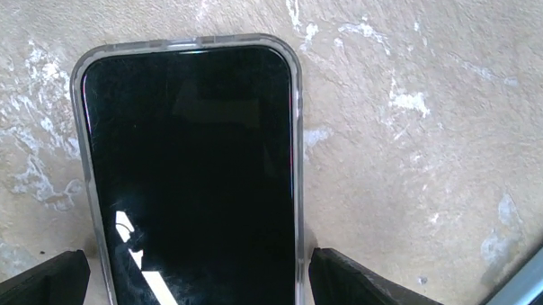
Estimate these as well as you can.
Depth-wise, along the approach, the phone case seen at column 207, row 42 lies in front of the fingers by 0.04 m.
